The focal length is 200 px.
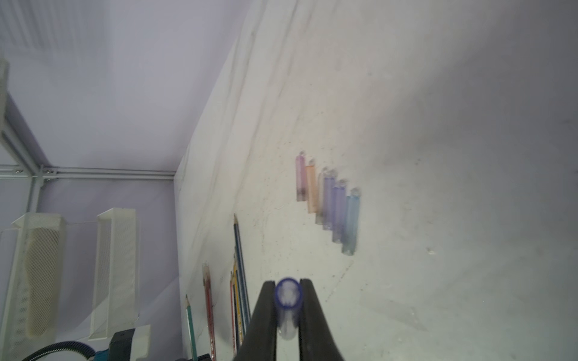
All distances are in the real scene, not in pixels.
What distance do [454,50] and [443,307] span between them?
150mm

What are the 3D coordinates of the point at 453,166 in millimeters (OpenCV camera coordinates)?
(104, -5, 124)

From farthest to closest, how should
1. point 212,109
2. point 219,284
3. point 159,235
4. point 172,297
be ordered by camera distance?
point 159,235, point 172,297, point 212,109, point 219,284

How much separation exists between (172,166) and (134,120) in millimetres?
299

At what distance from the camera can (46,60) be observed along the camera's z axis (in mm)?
384

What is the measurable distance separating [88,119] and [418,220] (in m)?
0.74

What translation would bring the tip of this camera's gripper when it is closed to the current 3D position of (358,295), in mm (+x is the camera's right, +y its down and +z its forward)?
(62, 44, 77)

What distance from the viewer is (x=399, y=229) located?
148 millimetres

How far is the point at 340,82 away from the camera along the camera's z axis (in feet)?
0.63

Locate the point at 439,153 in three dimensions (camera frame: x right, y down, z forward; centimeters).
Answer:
(9.9, -1.4, 13.0)

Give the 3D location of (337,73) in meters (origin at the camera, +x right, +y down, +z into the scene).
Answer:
(0.050, -0.093, 0.195)

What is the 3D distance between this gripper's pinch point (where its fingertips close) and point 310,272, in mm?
134

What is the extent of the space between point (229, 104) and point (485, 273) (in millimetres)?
407

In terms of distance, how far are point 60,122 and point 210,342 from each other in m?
0.63

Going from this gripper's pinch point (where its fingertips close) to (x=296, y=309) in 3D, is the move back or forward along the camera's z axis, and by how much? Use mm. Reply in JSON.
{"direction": "back", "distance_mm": 20}

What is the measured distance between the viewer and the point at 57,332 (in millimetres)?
568

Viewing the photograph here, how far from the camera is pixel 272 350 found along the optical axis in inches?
2.61

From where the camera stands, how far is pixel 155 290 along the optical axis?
0.73 metres

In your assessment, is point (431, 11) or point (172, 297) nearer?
point (431, 11)

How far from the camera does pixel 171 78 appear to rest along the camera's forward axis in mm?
474

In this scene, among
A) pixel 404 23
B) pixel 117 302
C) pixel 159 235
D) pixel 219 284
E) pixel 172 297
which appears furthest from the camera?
pixel 159 235

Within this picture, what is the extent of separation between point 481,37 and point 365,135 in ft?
0.27

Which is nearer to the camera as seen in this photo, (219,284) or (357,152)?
(357,152)

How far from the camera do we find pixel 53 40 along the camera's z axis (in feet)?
1.17

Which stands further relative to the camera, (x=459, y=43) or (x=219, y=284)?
(x=219, y=284)

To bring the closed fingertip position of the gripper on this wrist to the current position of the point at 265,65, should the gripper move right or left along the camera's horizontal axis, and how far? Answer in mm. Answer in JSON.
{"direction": "left", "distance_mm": 30}

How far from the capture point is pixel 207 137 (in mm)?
509
